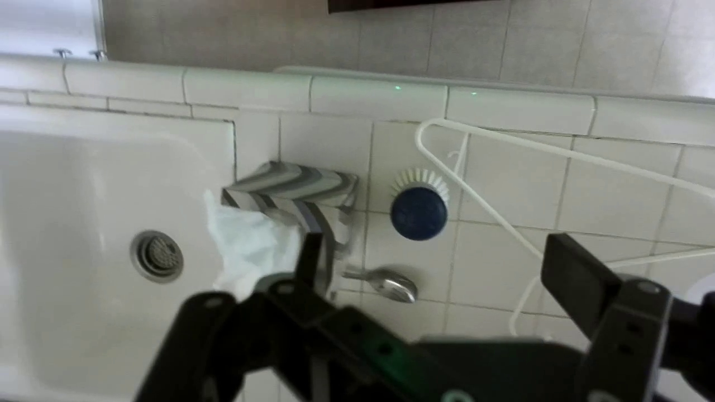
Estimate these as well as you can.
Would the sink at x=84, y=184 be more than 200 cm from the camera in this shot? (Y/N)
N.
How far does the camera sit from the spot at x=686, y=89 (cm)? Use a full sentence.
The camera sees the spot at x=686, y=89 at a depth of 126.1 cm.
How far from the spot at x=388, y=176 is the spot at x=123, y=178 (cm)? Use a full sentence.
A string stretched from the spot at x=123, y=178 to the spot at x=388, y=176 would measure 52.7 cm.
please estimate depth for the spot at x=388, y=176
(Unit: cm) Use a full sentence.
Seen from the camera, the spot at x=388, y=176 lies at a depth of 49.0 cm.
